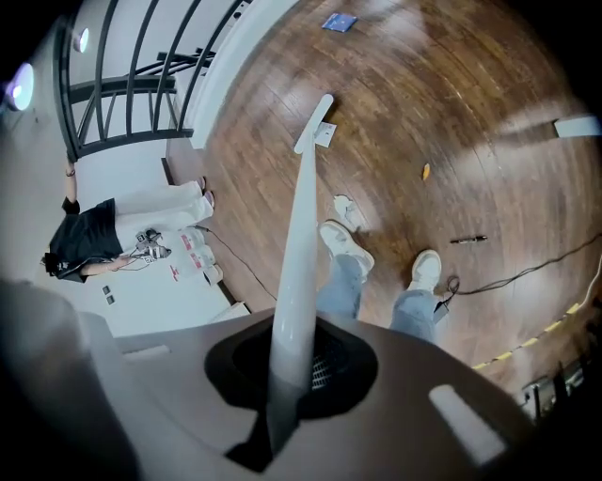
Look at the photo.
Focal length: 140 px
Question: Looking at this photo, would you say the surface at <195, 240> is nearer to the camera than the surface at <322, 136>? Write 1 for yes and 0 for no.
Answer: 0

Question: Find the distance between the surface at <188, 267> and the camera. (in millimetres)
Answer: Around 1394 mm

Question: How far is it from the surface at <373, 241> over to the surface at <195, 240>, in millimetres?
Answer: Around 1862 mm

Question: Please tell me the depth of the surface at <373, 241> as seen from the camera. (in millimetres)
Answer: Around 509 mm

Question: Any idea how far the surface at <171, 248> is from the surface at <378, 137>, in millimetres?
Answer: Around 2076 mm

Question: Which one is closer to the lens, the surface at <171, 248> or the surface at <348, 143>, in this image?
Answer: The surface at <348, 143>

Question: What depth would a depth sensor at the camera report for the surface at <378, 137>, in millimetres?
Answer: Around 364 mm

